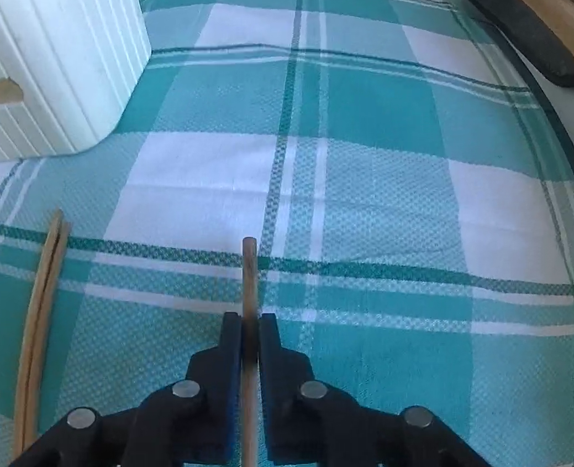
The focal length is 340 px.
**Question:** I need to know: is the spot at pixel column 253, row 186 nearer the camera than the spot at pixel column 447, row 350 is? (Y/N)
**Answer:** N

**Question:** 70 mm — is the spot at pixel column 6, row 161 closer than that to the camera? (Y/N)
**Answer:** N

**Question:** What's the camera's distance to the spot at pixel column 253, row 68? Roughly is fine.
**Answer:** About 212 mm

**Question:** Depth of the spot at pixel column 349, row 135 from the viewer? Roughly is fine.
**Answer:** About 184 mm

